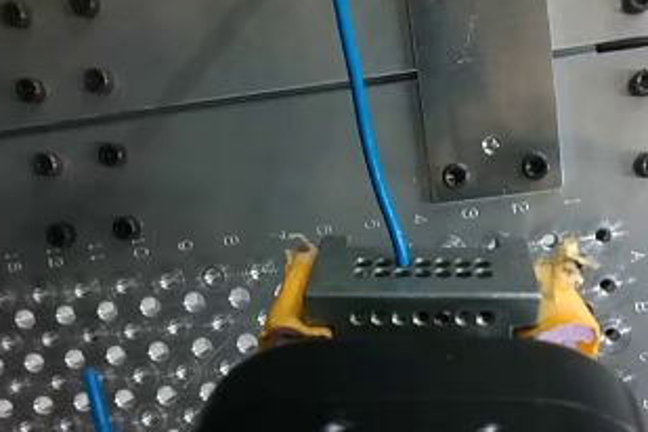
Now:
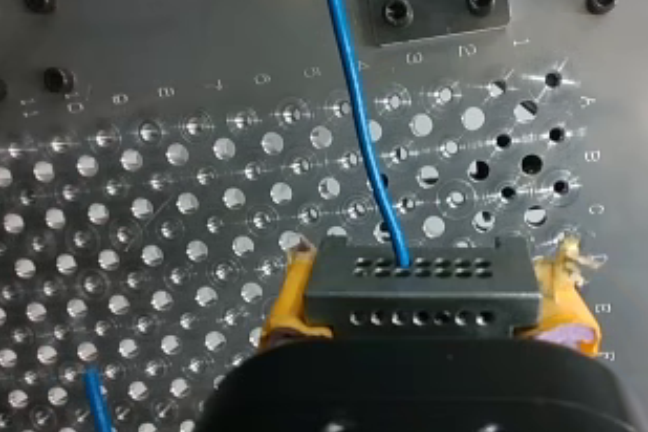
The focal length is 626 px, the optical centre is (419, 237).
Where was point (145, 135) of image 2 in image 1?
[209, 279]
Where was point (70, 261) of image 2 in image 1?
[128, 395]
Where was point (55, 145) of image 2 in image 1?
[120, 287]
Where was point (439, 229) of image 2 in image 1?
hidden
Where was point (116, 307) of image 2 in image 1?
out of view
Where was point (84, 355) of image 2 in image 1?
out of view
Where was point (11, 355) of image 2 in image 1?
out of view
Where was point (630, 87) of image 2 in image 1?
out of view
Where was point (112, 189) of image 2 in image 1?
[173, 329]
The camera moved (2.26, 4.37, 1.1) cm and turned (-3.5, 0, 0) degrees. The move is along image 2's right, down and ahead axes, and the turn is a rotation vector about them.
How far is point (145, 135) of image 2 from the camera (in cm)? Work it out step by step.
In image 1: (209, 279)
Lens distortion: small
Corrected for the turn = (209, 279) rotated by (3.5, 0, 0) degrees = (209, 241)
Disparity in y = 241 − 135 = 106 px
Pixels from centre = 241 − 237 = 4 px
Depth = (focal length × move down − pixels from centre × move ahead) ÷ disparity = (626 × 4.37 − 4 × 1.1) ÷ 106 = (2735.62 − 4.4) ÷ 106 = 2731.22 ÷ 106 = 25.8 cm
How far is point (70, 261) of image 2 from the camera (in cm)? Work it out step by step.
In image 1: (128, 395)
Lens distortion: small
Corrected for the turn = (128, 395) rotated by (3.5, 0, 0) degrees = (132, 355)
Disparity in y = 355 − 261 = 94 px
Pixels from centre = 355 − 237 = 118 px
Depth = (focal length × move down − pixels from centre × move ahead) ÷ disparity = (626 × 4.37 − 118 × 1.1) ÷ 94 = (2735.62 − 129.8) ÷ 94 = 2605.82 ÷ 94 = 27.7 cm
